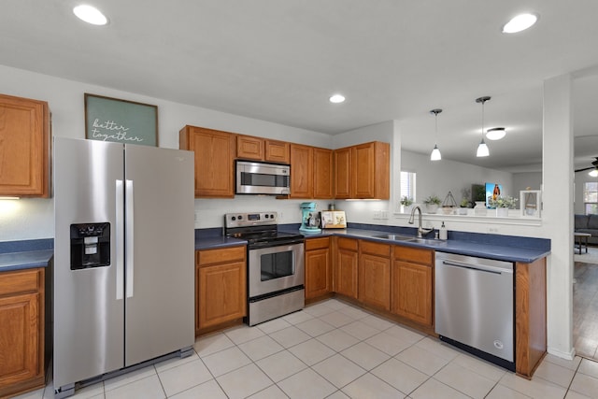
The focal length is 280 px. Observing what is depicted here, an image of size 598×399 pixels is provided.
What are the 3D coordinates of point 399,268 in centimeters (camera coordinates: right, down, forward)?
(109, 75, 307)

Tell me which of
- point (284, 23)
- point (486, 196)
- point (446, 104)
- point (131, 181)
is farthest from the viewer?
point (486, 196)

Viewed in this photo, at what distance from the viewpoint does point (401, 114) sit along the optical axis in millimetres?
3662

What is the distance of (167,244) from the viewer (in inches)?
94.2

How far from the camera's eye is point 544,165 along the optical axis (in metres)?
2.54

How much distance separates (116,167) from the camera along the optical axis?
216 centimetres

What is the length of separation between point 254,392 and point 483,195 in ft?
31.2

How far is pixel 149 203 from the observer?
7.54 feet

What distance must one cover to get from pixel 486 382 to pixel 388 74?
2.59 meters

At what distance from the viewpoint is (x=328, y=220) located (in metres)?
4.31

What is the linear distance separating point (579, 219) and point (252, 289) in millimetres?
10516

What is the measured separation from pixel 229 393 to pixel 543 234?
295cm

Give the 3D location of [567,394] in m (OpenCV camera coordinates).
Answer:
(1.88, 1.37, 1.98)

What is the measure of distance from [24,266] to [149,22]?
6.04 feet

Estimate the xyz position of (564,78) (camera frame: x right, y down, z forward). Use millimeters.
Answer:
(2290, -1046, 2436)

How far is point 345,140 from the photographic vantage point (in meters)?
4.61

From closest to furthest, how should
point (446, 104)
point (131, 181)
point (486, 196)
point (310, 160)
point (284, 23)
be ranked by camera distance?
point (284, 23), point (131, 181), point (446, 104), point (310, 160), point (486, 196)

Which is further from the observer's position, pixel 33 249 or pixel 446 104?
pixel 446 104

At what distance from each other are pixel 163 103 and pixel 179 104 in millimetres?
181

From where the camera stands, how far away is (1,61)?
2283mm

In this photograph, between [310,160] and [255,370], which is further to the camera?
[310,160]

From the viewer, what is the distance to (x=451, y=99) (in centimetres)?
312

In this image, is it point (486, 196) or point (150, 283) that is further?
point (486, 196)
